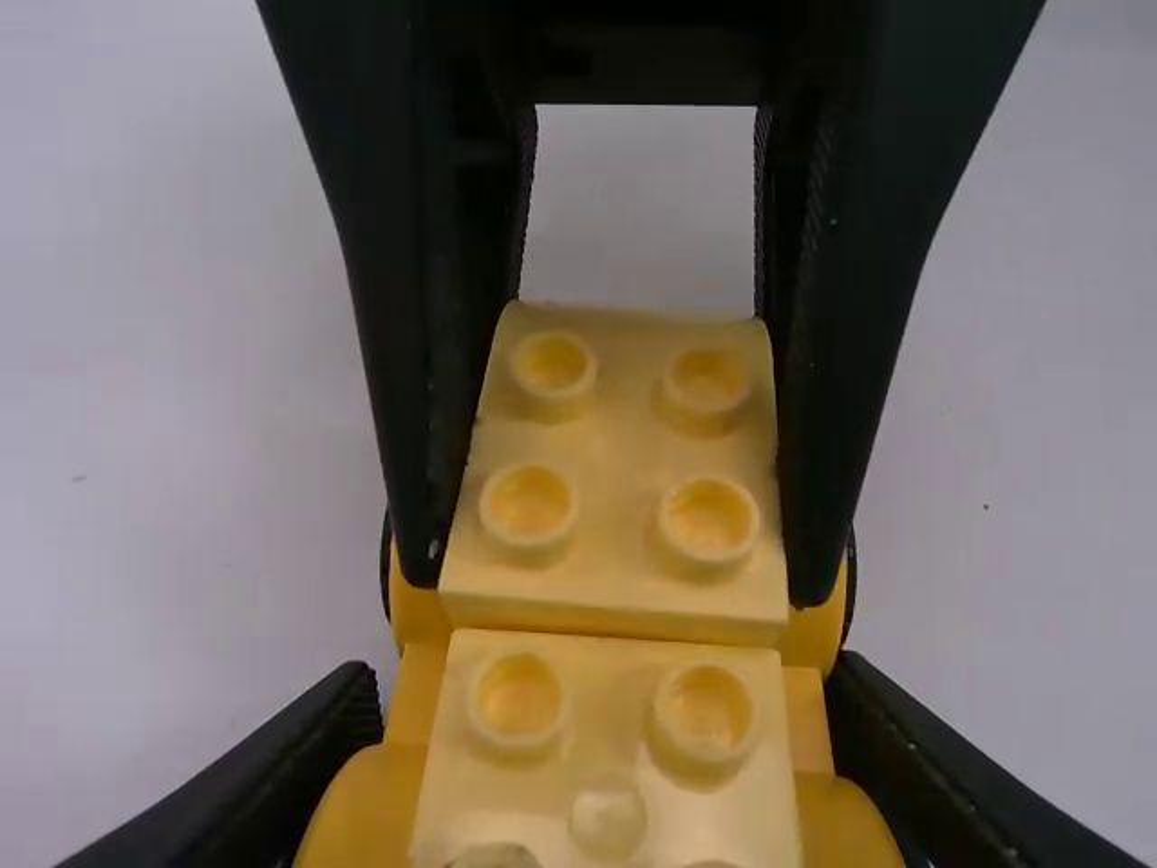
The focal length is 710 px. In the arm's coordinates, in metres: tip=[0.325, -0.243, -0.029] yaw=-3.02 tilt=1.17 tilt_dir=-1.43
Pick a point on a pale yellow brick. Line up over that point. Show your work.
Pale yellow brick: pixel (608, 776)
Going straight down, the gripper lands at: (597, 697)
Error right in the picture ≈ 0.003 m
Error up in the picture ≈ -0.019 m
Picture right, in the arm's axes = (cos(yaw), sin(yaw)) = (cos(-3.02), sin(-3.02)) = (-0.993, -0.121)
Picture up, in the arm's axes = (-sin(yaw), cos(yaw)) = (0.121, -0.993)
Move = error right × picture right + error up × picture up = 0.003 × (-0.993, -0.121) + (-0.019) × (0.121, -0.993) = (-0.005, 0.019) m
New position = tip + move = (0.325, -0.243) + (-0.005, 0.019) = (0.320, -0.224) m
Length of the move = √((-0.005)² + 0.019²) = 0.01965 m
Lined up to begin with (within 0.02 m)? 0.01965 < 0.02, so yes
